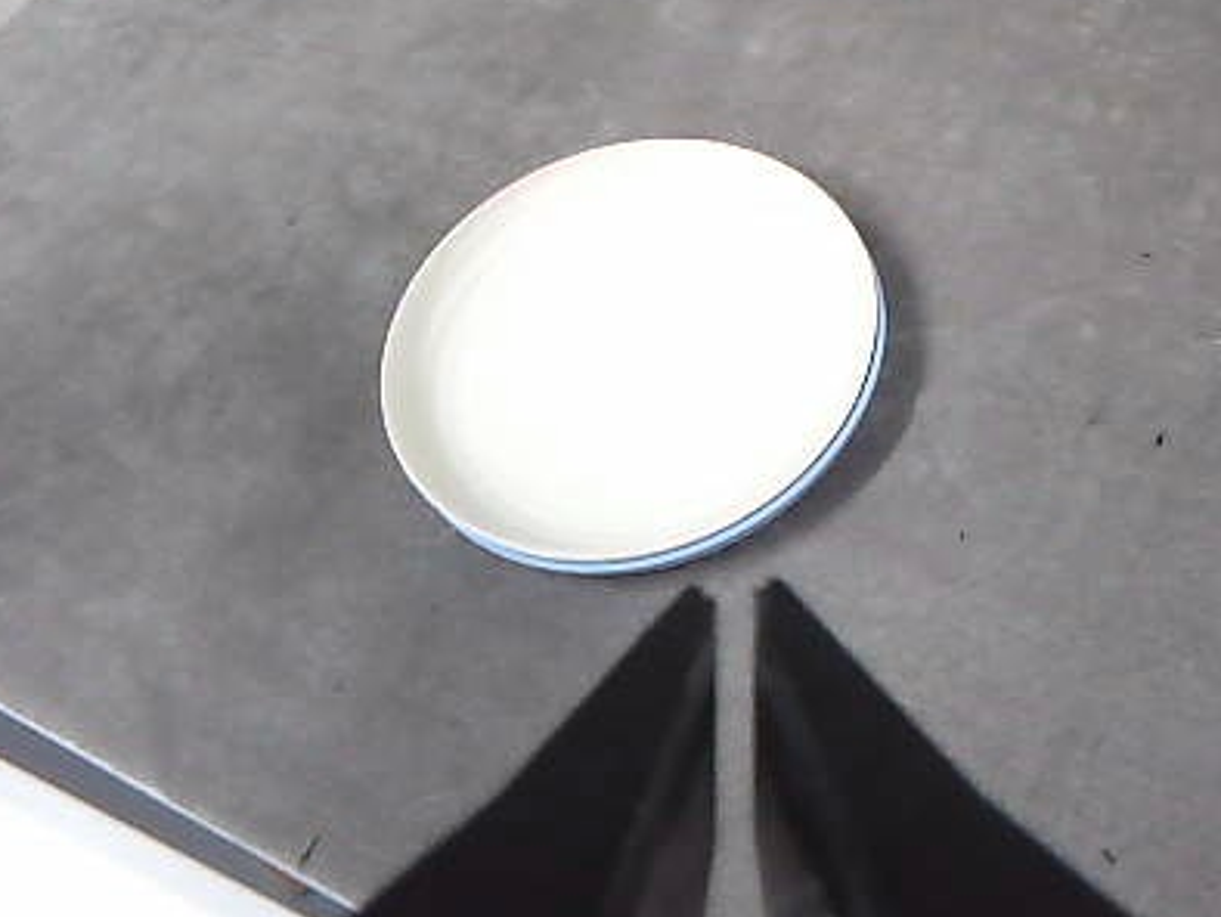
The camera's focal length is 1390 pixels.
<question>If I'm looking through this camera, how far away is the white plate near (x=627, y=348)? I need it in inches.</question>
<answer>22.7 in.</answer>
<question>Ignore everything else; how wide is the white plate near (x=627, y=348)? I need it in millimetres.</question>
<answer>I'd estimate 200 mm.</answer>
